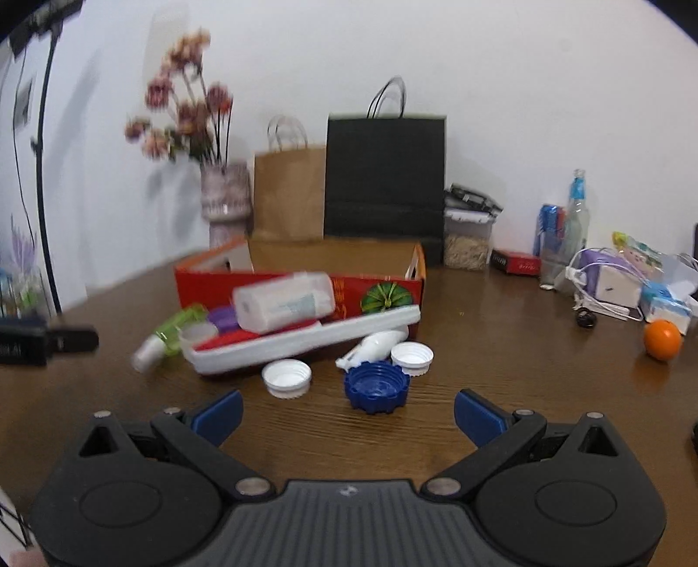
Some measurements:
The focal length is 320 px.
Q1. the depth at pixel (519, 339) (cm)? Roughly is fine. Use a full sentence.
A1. Pixel (519, 339) has a depth from the camera of 36 cm.

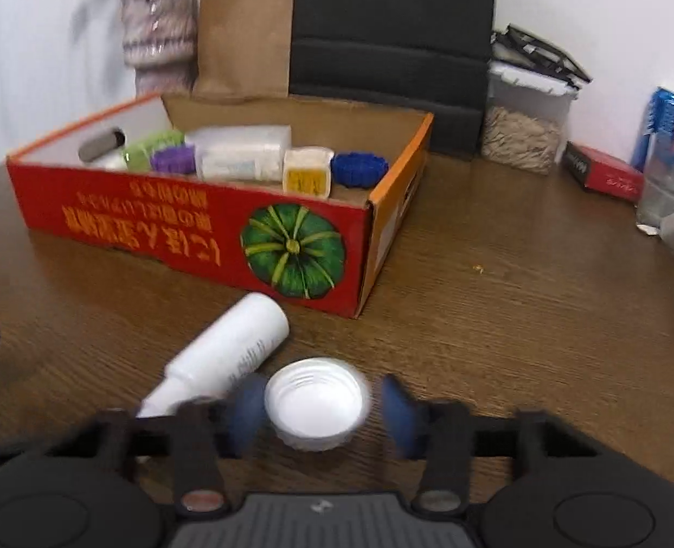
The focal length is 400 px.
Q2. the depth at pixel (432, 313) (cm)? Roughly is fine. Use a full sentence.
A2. Pixel (432, 313) has a depth from the camera of 23 cm.

